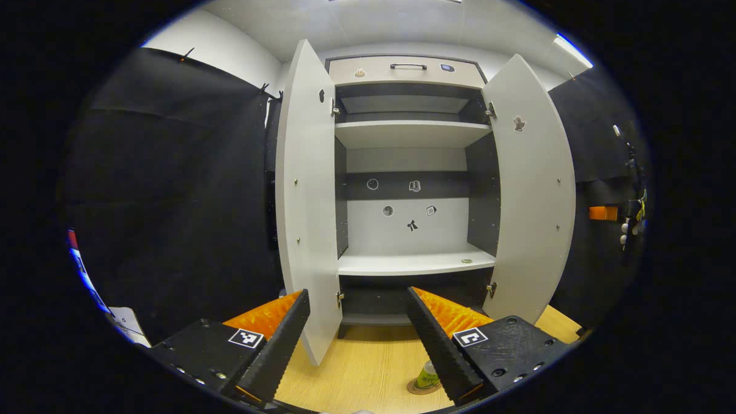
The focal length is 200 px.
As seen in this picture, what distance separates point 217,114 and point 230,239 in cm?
72.8

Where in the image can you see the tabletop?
(359, 374)

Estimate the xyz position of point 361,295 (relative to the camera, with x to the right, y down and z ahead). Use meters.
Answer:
(-0.020, 0.381, 0.676)

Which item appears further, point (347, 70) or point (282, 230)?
point (347, 70)

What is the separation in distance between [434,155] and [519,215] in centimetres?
45.4

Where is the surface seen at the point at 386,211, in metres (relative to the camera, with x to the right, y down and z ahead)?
(0.071, 0.019, 0.755)

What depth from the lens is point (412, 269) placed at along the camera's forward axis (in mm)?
494

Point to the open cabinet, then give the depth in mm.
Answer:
[411,166], 740 mm

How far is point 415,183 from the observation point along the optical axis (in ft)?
2.434

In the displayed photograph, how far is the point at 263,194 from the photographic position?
1032 millimetres

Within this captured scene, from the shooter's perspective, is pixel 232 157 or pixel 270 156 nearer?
pixel 232 157

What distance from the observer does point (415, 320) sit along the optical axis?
0.118 metres

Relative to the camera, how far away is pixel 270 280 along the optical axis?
3.330 feet

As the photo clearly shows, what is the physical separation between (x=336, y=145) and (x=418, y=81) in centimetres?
35.0

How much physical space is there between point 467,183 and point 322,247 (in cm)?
64.1

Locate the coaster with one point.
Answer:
(418,388)

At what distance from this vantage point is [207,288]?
609 millimetres

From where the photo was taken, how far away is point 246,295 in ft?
2.698

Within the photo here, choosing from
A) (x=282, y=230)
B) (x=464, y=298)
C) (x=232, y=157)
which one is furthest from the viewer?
(x=232, y=157)

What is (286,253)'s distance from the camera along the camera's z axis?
0.248 m
